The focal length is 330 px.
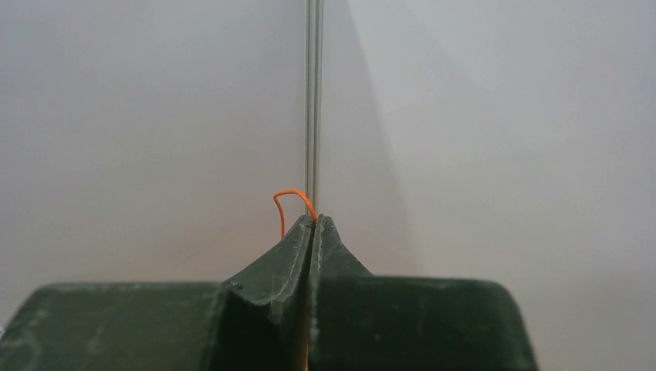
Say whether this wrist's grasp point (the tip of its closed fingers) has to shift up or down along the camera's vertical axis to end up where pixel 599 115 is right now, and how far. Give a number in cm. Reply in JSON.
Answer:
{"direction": "up", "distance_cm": 10.0}

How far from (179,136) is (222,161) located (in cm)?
12.1

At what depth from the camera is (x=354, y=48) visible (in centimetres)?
73.3

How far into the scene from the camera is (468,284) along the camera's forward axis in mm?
33

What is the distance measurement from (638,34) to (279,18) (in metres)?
0.654

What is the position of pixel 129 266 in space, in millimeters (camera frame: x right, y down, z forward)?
(-471, 200, 795)

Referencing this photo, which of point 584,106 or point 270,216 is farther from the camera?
point 270,216

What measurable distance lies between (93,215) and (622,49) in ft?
3.043

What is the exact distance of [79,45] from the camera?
1.965 ft

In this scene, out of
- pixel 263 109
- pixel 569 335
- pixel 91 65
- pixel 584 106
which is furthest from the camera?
pixel 263 109

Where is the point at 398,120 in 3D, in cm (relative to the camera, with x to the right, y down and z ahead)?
(15.0, -12.7, 67.0)

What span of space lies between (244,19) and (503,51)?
0.539 m

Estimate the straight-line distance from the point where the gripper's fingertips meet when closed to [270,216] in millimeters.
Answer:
840

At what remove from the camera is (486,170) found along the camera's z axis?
0.536 m

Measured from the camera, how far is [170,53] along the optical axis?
26.84 inches

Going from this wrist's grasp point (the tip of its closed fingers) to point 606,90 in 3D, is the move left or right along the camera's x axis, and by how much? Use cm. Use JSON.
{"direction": "right", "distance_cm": 33.7}

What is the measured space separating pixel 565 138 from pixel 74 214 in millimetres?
890

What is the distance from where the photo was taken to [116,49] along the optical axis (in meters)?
0.630

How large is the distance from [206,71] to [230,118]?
0.120 metres

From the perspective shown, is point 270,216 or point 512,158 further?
point 270,216

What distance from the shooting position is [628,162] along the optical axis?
38.4 centimetres

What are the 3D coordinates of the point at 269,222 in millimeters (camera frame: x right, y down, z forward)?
(-162, 116, 977)

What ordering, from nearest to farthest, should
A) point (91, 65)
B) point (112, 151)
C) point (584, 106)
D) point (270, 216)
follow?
point (584, 106) → point (91, 65) → point (112, 151) → point (270, 216)

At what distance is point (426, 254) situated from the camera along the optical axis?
2.242 feet

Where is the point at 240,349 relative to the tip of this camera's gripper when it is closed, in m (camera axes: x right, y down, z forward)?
(-0.005, 0.005, -0.104)

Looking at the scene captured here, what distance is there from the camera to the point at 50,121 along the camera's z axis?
614 mm

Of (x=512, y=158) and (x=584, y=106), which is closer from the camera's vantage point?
(x=584, y=106)
